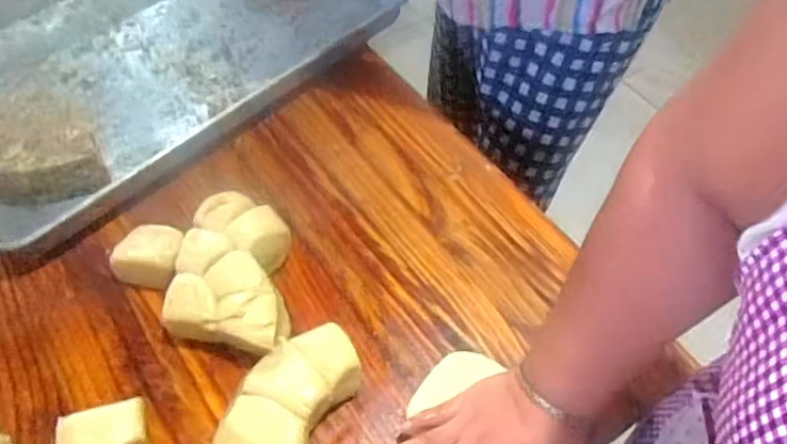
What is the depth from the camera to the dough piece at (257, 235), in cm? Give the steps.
Edge pixels: (238, 216), (282, 264)
Actual size across the view ≈ 6.5 cm
Size in pixels = √((282 - 238)² + (264 - 216)²) = 65 px
Focal length ≈ 600 px
Depth = focal length × actual size / size in pixels = 600 × 6.5 / 65 = 60.0 cm
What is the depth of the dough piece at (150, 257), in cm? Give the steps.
Edge pixels: (108, 257), (176, 257)
Actual size across the view ≈ 6.7 cm
Size in pixels = 176 - 108 = 68 px
Depth = focal length × actual size / size in pixels = 600 × 6.7 / 68 = 59.1 cm
